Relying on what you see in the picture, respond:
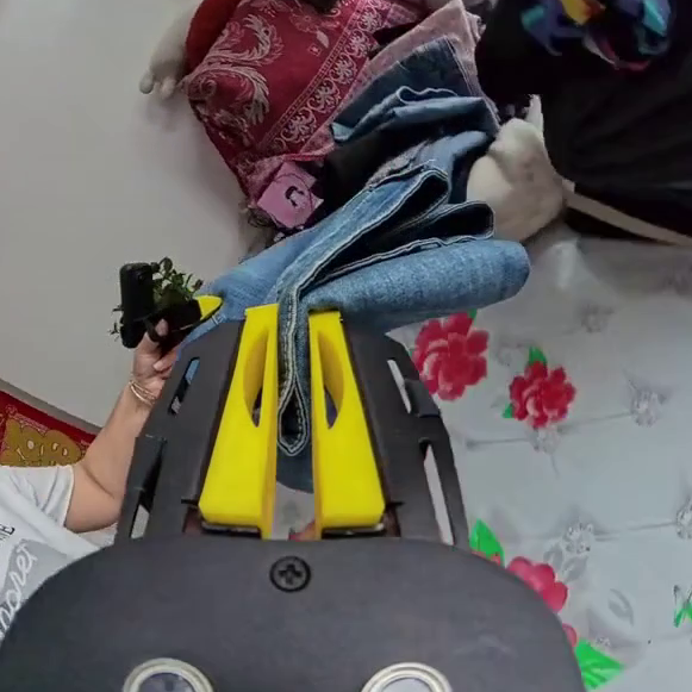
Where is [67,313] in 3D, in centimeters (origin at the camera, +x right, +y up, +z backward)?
(-146.9, 14.5, -135.8)

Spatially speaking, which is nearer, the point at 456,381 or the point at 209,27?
the point at 456,381

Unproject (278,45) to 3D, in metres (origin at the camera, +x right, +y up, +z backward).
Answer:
(-0.215, 1.227, -1.008)

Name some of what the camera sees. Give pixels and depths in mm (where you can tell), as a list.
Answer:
- red cushion (288,66): 1047 mm
- jeans (407,268)
- flowered bed (658,471)

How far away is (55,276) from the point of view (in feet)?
4.164

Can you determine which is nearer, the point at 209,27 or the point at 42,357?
the point at 209,27

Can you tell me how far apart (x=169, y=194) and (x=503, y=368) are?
5.599 ft

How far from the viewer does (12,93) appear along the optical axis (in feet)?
2.617

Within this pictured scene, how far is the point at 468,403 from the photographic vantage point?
0.537 metres

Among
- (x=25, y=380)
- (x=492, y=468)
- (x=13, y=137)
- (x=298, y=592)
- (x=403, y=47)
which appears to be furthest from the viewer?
(x=25, y=380)

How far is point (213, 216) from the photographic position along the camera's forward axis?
1617 millimetres

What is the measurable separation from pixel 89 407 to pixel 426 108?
212.6cm

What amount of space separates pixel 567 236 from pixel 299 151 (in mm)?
1103

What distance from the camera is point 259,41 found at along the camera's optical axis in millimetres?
984

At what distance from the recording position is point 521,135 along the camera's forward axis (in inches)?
21.34

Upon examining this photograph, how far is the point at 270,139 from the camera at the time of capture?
123.8 cm

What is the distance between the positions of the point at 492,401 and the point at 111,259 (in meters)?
1.782

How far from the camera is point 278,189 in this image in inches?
47.88
